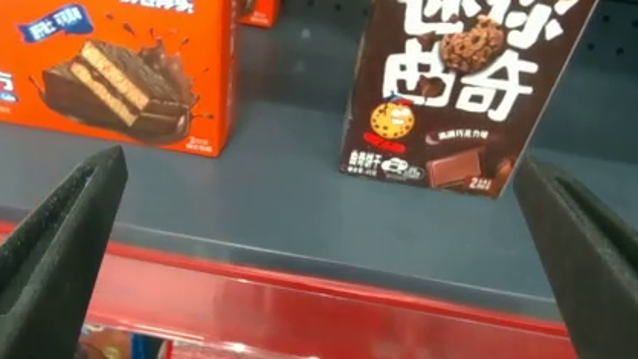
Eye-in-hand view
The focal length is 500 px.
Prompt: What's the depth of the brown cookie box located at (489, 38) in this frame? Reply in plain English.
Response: Around 22.5 cm.

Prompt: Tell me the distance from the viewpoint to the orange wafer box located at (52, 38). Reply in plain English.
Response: Estimated at 23.2 cm.

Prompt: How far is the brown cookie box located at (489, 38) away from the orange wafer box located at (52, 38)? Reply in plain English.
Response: They're about 20.1 cm apart.

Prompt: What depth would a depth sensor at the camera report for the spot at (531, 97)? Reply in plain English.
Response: It's 24.3 cm away.

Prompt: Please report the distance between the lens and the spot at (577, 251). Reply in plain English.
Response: It's about 10.0 cm away.

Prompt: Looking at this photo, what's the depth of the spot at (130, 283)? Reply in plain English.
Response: 21.6 cm or so.

